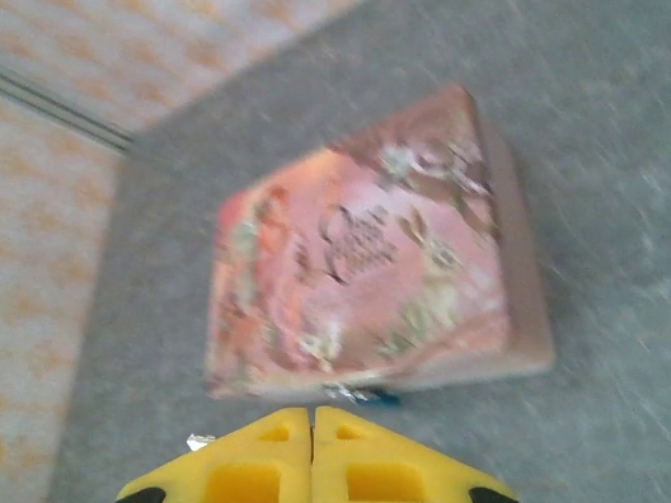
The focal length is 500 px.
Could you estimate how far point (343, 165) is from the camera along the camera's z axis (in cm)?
36.8

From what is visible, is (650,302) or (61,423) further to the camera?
(61,423)

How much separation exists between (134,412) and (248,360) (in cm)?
31.2

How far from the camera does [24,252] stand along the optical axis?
748 millimetres

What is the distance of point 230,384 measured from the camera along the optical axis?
0.373 m

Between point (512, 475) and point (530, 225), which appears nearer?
point (512, 475)

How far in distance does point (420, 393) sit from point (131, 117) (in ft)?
2.374

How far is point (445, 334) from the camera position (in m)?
0.276

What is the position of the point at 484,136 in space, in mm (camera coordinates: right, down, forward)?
(93, -72, 313)

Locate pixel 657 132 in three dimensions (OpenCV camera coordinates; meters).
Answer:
(0.204, -0.075, 0.320)

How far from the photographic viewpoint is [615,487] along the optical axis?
0.278m

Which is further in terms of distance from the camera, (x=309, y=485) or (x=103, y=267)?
(x=103, y=267)

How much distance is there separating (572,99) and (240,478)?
373 millimetres

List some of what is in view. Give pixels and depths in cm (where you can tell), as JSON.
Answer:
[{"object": "padlock", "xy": [370, 394], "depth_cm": 34.5}, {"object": "pale silver key", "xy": [200, 443]}]

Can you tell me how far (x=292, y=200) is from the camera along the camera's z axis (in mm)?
393

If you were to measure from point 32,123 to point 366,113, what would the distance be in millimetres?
611

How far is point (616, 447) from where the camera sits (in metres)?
0.283

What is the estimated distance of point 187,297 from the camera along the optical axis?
59.9cm
